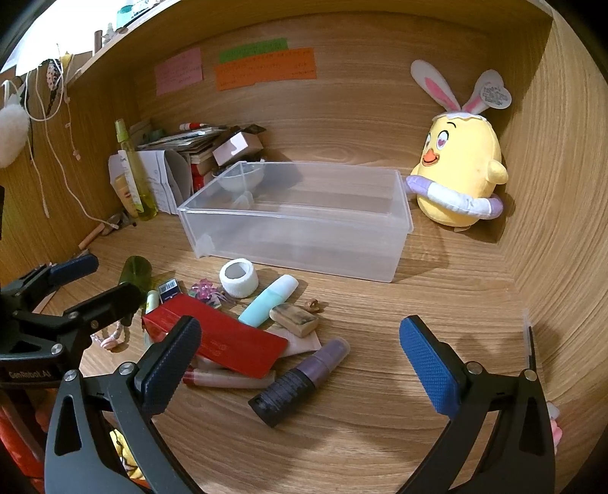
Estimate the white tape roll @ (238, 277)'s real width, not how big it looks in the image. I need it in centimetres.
Around 3.9 cm, I'd say.
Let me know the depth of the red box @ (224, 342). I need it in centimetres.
Maybe 17.0 cm.
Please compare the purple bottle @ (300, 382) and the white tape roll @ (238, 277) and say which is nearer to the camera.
Going with the purple bottle.
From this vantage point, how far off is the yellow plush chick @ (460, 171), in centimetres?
The camera is 23.3 cm from the yellow plush chick @ (460, 171).
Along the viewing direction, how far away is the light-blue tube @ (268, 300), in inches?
Depth: 8.7 in.
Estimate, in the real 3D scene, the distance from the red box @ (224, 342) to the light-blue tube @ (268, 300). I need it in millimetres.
Around 65 mm.
